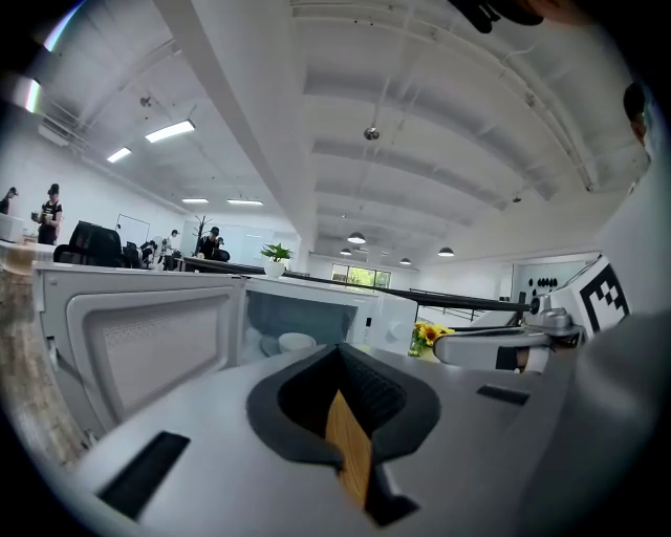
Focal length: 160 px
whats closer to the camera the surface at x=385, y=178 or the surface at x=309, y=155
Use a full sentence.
Depth-wise, of the surface at x=385, y=178 and the surface at x=309, y=155, the nearer is the surface at x=309, y=155.
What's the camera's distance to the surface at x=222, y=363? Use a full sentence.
The distance between the camera and the surface at x=222, y=363 comes out to 0.27m.
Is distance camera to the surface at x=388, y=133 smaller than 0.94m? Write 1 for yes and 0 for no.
0
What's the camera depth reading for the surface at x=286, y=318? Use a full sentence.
In camera coordinates, the surface at x=286, y=318 has a depth of 0.57m.
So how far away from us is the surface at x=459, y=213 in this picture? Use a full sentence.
In this image, the depth of the surface at x=459, y=213 is roughly 3.91m.
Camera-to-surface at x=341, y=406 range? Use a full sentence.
Along the camera's viewing axis, the surface at x=341, y=406 is 0.28m out.
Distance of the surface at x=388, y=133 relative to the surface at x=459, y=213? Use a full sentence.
The actual distance between the surface at x=459, y=213 and the surface at x=388, y=133 is close to 3.36m.
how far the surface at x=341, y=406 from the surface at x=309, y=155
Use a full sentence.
From the surface at x=341, y=406 to the surface at x=309, y=155 it is 3.81m.
